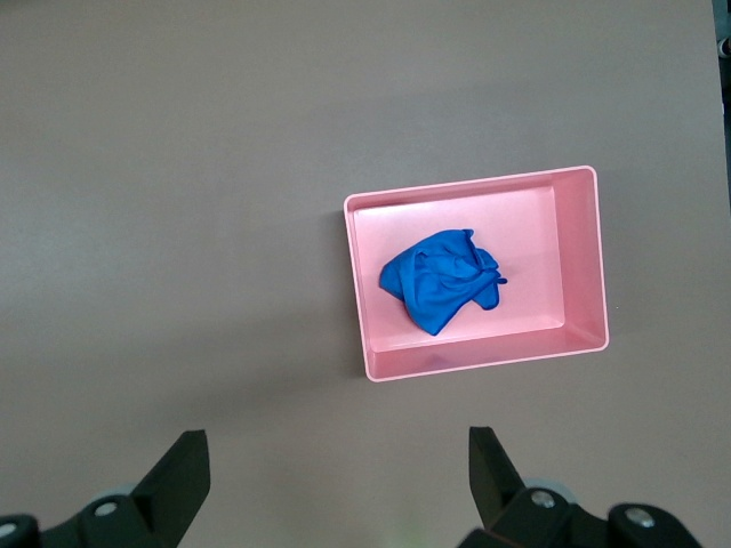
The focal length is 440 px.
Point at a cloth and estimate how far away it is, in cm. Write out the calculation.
Location: (442, 273)
Endpoints: (405, 305), (490, 254)
Size in pixels = √((490 - 405)² + (305 - 254)²) = 99 px
True size ≈ 14.3 cm
Depth = focal length · true size / size in pixels = 440 · 14.3 / 99 = 63.6 cm
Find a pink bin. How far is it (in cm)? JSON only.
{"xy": [533, 219], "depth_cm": 65.7}
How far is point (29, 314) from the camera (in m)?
0.653
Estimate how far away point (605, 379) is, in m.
0.688
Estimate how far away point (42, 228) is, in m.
0.641
